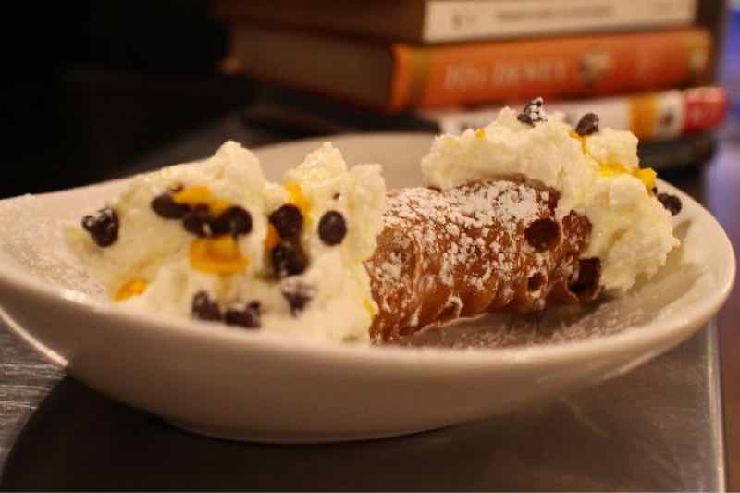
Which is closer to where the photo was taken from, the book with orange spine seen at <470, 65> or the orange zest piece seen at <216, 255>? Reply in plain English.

Of the book with orange spine seen at <470, 65> and the orange zest piece seen at <216, 255>, the lower depth value goes to the orange zest piece.

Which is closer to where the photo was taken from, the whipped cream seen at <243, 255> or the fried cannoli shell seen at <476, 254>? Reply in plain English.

Of the whipped cream seen at <243, 255> and the fried cannoli shell seen at <476, 254>, the lower depth value goes to the whipped cream.

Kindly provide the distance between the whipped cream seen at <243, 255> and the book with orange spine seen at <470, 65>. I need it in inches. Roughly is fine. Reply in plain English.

As the crow flies, the whipped cream seen at <243, 255> to the book with orange spine seen at <470, 65> is 12 in.

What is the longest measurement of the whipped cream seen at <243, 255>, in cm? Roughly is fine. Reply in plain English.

The longest side of the whipped cream seen at <243, 255> is approximately 7 cm.

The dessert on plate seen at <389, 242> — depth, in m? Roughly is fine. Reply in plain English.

The dessert on plate seen at <389, 242> appears at a camera distance of 0.34 m.

